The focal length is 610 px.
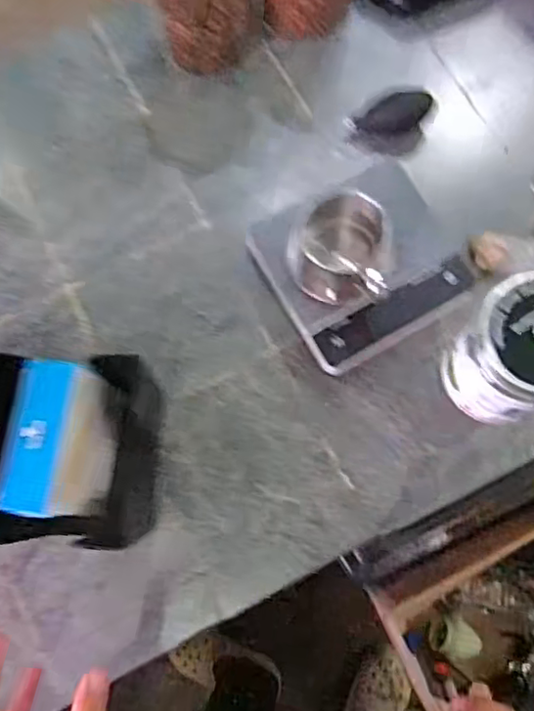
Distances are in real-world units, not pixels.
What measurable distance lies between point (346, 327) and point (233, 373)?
0.113 metres

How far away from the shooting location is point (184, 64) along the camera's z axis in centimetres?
65.1

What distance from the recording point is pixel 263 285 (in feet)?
1.902

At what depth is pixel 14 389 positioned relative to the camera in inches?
17.86

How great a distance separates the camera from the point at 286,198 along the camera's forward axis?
60.1cm

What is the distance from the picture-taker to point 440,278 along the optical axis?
54.3 centimetres

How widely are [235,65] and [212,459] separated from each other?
42.2cm

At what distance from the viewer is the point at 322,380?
55.6cm

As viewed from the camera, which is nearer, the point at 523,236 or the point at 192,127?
the point at 523,236

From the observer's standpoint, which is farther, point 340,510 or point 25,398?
point 340,510

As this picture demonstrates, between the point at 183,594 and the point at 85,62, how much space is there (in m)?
0.549

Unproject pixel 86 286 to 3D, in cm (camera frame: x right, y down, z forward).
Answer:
(-18.0, -6.9, 60.5)

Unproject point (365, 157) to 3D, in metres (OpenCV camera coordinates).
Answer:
(0.098, -0.197, 0.604)

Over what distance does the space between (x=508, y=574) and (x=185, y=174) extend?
80.1 centimetres

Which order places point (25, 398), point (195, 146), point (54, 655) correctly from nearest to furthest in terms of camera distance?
point (25, 398) < point (54, 655) < point (195, 146)

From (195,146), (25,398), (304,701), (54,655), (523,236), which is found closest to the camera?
(25,398)

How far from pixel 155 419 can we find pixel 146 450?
1.12 inches

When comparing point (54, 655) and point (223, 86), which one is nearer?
point (54, 655)

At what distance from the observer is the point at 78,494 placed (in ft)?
1.535

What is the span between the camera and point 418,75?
64.0 cm

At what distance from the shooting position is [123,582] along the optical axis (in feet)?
1.681

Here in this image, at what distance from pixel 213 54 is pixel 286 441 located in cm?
41.8

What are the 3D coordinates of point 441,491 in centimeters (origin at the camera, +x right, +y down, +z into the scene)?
(24.7, 19.3, 85.5)
